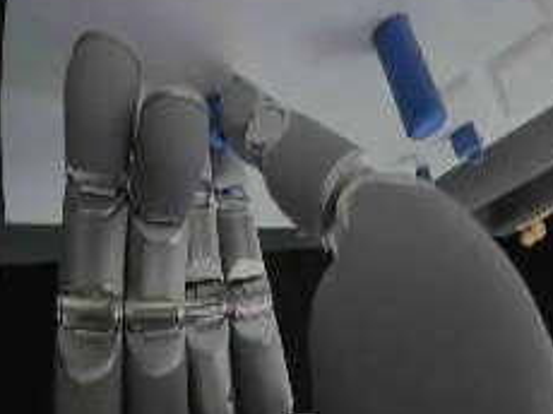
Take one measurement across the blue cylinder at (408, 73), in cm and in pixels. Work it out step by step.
Actual size ≈ 3.8 cm
Edge pixels: (389, 20), (430, 135)
Apparent size = √((430 - 389)² + (135 - 20)²) = 122 px
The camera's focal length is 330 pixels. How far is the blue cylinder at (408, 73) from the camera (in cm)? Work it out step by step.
Distance = focal length × actual size / apparent size = 330 × 3.8 / 122 = 10.3 cm
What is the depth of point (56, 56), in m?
0.08
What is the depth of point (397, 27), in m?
0.11
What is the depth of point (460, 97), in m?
0.20
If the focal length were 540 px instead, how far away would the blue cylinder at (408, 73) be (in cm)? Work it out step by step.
Distance = focal length × actual size / apparent size = 540 × 3.8 / 122 = 16.8 cm
